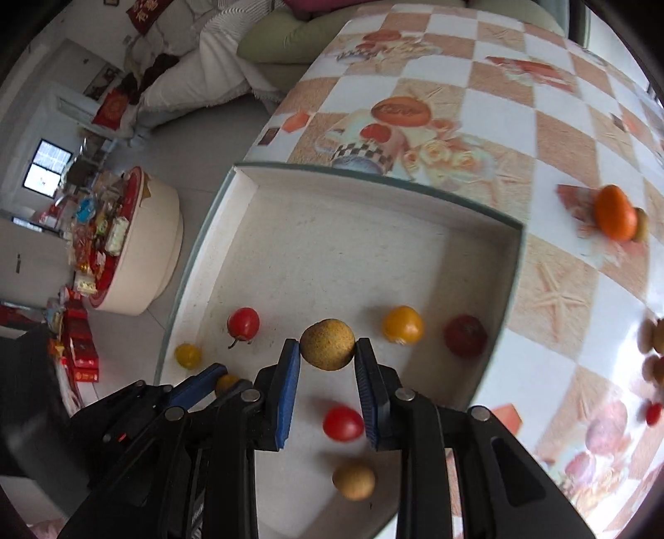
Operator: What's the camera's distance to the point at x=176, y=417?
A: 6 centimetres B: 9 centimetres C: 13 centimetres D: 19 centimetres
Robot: A
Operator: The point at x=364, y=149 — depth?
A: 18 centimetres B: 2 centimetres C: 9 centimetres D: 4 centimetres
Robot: A
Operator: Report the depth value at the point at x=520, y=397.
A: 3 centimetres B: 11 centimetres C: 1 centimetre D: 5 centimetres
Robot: B
